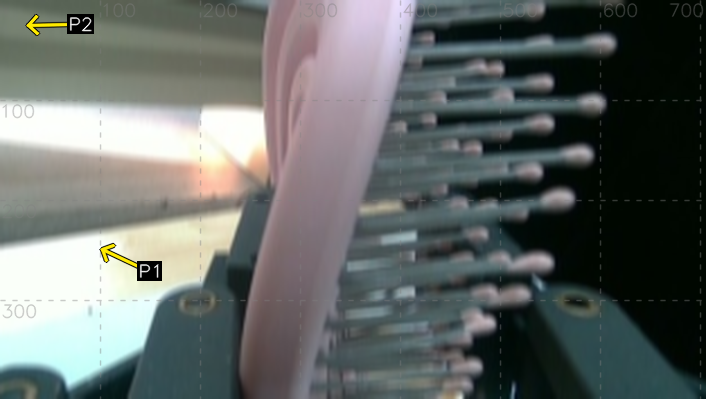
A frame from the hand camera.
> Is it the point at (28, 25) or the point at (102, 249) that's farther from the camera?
The point at (28, 25).
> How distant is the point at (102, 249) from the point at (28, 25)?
110.6 centimetres.
